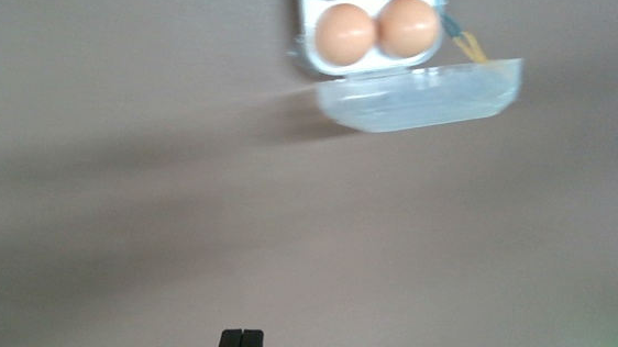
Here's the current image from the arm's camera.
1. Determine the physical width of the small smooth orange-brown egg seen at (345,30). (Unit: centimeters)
roughly 4.0 centimeters
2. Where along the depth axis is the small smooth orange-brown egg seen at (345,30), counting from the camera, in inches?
roughly 11.1 inches
